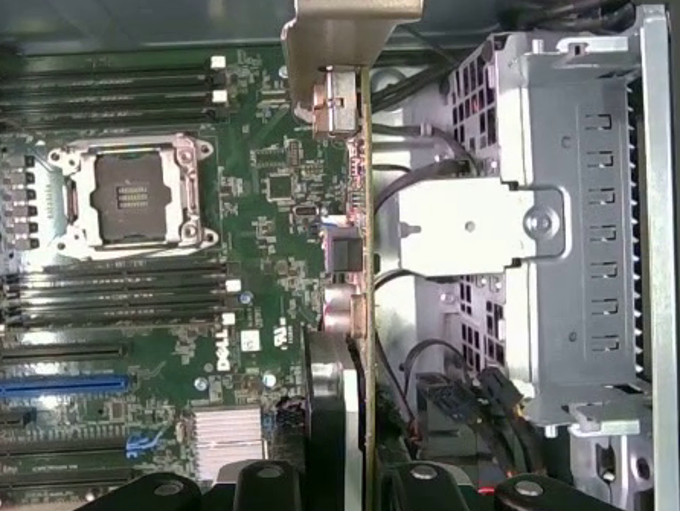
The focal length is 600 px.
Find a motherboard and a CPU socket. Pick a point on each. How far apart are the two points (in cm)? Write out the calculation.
Motherboard: pixel (113, 273), depth ≈ 37.7 cm
CPU socket: pixel (133, 186), depth ≈ 37.5 cm
Difference across the image ≈ 5.6 cm
Depth difference = 37.7 - 37.5 = 0.2 cm
Total distance = sqrt(difference across the image^2 + depth difference^2) = sqrt(5.6^2 + 0.2^2) = 5.6 cm
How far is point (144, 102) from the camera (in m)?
0.37
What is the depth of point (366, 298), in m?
0.14
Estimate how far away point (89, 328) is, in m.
0.38
